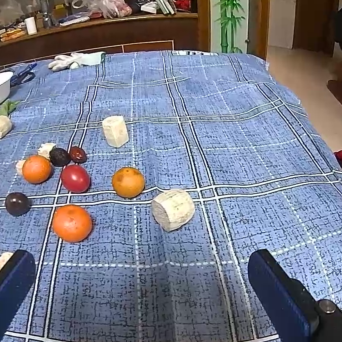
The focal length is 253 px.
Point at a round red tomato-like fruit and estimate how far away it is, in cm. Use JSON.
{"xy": [75, 178], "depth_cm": 23.6}
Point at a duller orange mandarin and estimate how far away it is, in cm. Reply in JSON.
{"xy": [129, 181], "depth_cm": 22.3}
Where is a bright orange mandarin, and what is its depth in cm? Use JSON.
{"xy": [36, 169], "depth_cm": 25.2}
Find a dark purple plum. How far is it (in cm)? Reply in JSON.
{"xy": [18, 203], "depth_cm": 22.4}
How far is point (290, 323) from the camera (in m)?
0.062
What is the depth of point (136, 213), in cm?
22.3
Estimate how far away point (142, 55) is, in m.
0.556
